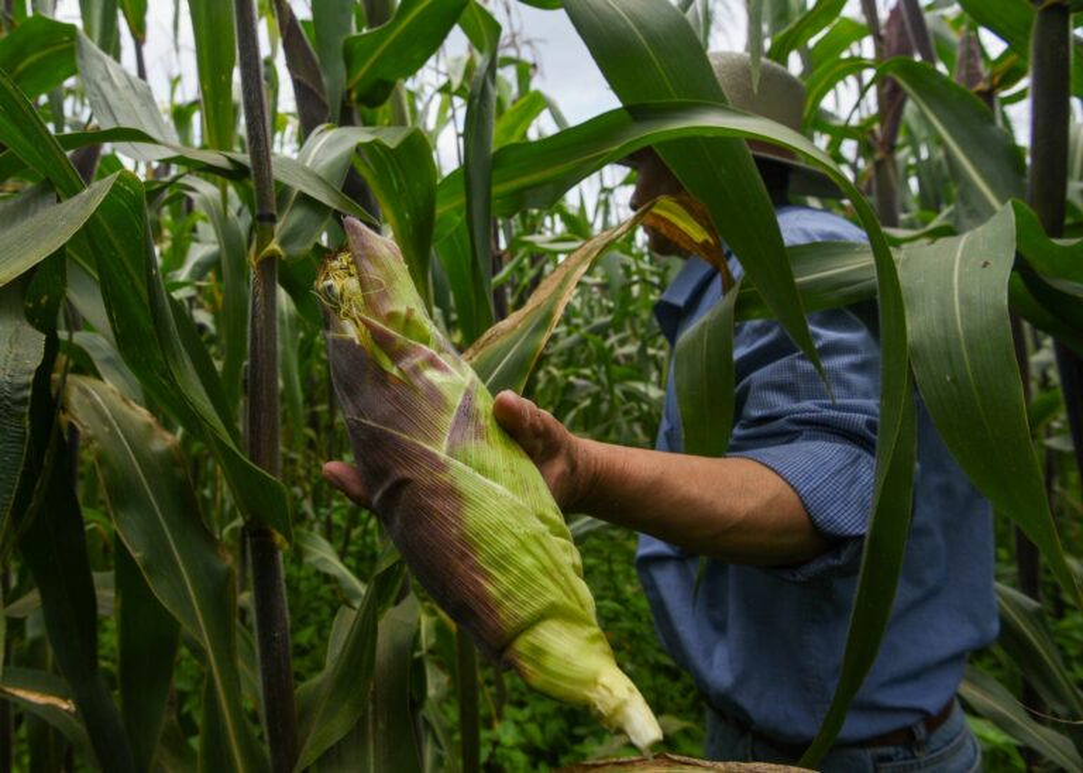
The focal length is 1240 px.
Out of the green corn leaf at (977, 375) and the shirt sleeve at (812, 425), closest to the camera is the green corn leaf.
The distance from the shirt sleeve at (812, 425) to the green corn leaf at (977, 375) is 26.9 cm.
